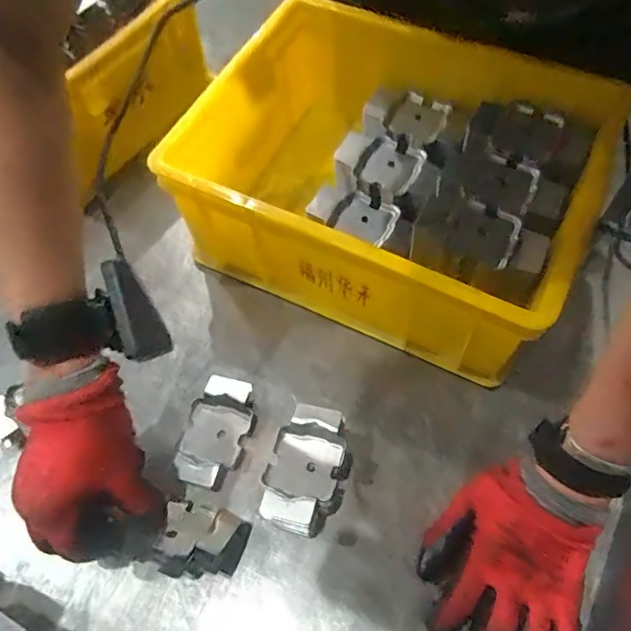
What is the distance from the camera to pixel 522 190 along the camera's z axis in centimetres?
45.9

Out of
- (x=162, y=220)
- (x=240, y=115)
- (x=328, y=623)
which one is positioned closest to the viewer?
(x=328, y=623)

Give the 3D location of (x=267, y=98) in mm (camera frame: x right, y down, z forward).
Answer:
(-47, -215, 550)

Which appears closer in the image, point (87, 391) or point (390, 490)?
point (87, 391)

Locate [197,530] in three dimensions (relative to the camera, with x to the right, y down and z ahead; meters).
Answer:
(-0.087, 0.159, 0.392)

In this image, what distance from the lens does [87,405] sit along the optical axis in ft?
1.134

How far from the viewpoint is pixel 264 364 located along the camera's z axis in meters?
0.487

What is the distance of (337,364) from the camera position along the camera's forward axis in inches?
19.21

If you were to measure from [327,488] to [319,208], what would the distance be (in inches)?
10.08

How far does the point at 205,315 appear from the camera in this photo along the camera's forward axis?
1.707ft

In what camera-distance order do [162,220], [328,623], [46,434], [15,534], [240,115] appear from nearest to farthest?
1. [46,434]
2. [328,623]
3. [15,534]
4. [240,115]
5. [162,220]

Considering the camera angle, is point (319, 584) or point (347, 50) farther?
point (347, 50)

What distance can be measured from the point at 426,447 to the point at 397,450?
0.085 ft

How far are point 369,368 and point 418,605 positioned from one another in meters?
0.198

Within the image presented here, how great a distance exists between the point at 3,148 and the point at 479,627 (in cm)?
40.9

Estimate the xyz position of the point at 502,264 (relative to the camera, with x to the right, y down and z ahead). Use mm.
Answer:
(146, -40, 414)

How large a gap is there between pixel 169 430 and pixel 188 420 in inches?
0.71

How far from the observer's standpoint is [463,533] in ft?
1.235

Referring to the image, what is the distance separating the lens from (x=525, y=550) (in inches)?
14.04

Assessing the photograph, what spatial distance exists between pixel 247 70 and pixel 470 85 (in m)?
0.212

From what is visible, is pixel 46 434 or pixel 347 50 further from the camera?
pixel 347 50

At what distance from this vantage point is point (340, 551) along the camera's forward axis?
410 mm

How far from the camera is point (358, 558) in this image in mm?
408
